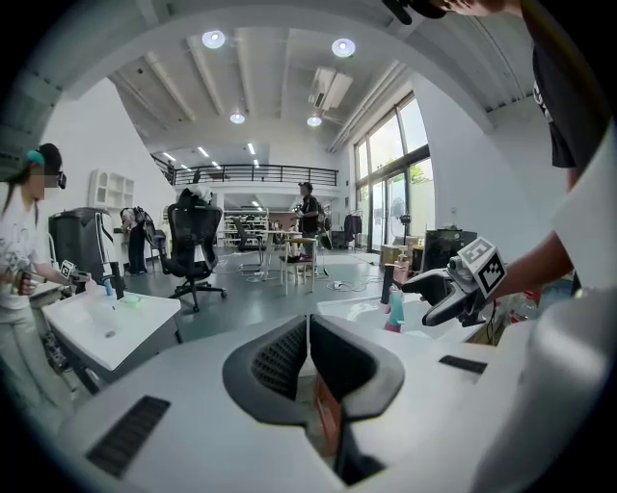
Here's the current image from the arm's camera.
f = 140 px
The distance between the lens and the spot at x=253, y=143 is 5.9 m.
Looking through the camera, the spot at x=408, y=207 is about 3.3 m away.
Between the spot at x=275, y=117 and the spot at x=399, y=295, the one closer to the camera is the spot at x=399, y=295.
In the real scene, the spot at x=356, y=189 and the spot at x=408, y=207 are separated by 2.9 m, point to point.
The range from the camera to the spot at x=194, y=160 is 6.4 m.
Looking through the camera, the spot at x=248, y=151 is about 6.5 m away.
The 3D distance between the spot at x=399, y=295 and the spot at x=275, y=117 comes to 8.3 m.
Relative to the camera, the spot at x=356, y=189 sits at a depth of 5.8 m.
